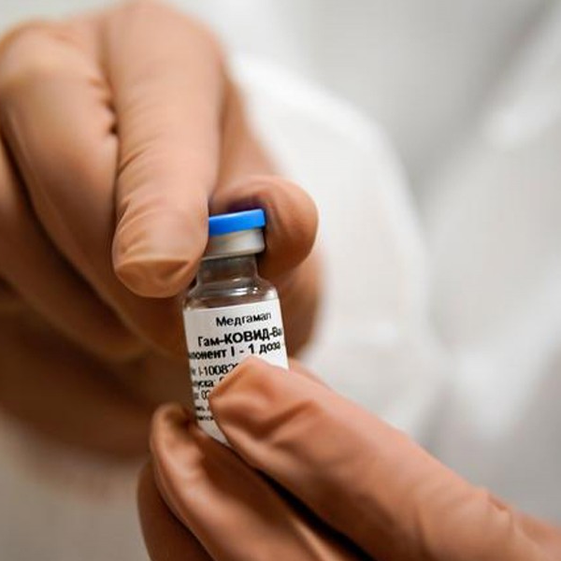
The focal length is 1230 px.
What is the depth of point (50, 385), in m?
0.29
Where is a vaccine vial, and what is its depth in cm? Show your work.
Position in the image: (230, 309)
Endpoints: (213, 437), (245, 210)
Size in the image = √((245 - 213)² + (437 - 210)²) = 229 px
True size ≈ 3.8 cm
Distance = focal length × true size / size in the image = 1230 × 3.8 / 229 = 20.4 cm
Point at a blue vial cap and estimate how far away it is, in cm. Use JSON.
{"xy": [236, 222], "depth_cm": 20.4}
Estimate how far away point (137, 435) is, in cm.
29.5
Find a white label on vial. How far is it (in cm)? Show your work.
Position in the image: (228, 347)
Endpoints: (193, 399), (275, 298)
Size in the image = √((275 - 193)² + (399 - 298)²) = 130 px
True size ≈ 2.2 cm
Distance = focal length × true size / size in the image = 1230 × 2.2 / 130 = 20.8 cm
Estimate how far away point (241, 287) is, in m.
0.21
